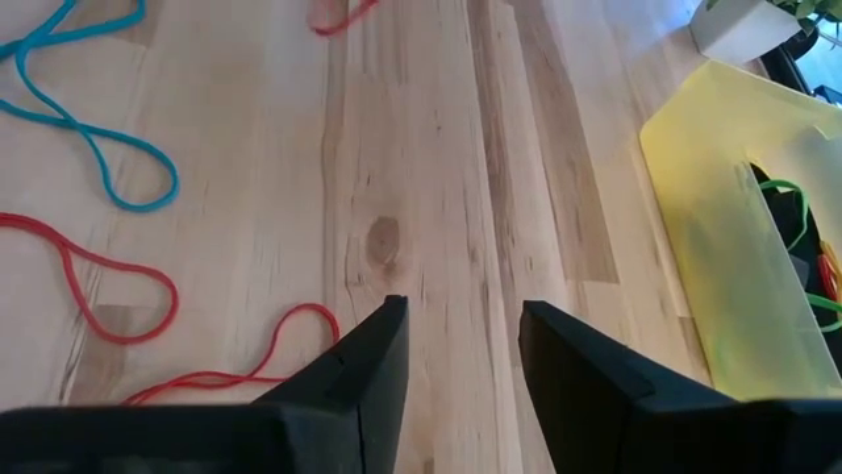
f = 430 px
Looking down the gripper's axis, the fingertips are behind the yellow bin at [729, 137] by 17.9 centimeters.
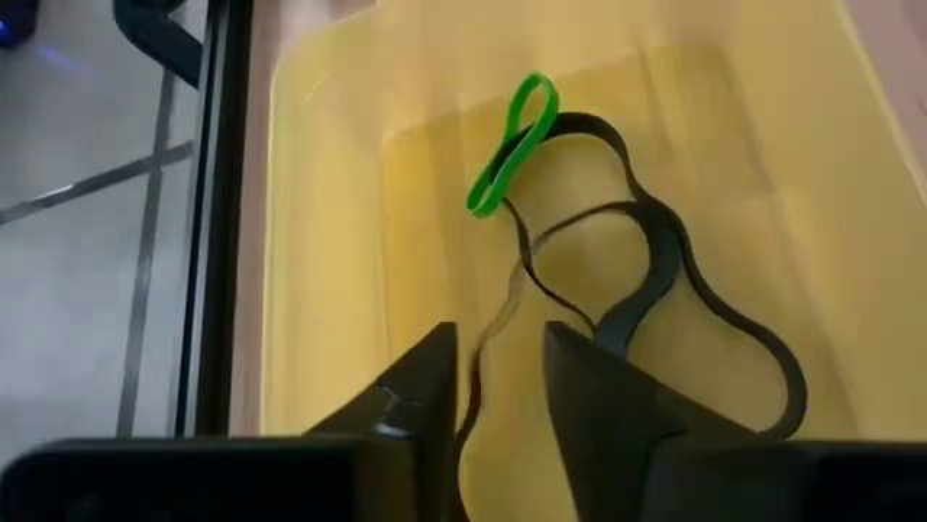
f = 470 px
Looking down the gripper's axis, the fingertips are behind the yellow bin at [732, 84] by 10.0 centimeters.
